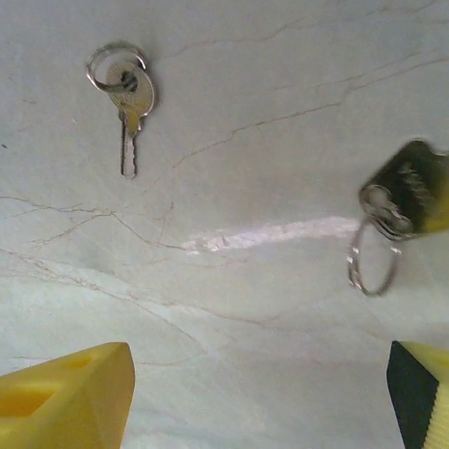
Operator: from the fingertips, is the dark-headed key at (409, 194) under 2 cm away
A: No
B: Yes
Robot: A: No
Operator: from the fingertips, is the silver key at (129, 92) under 3 cm away
A: No
B: Yes
Robot: A: No
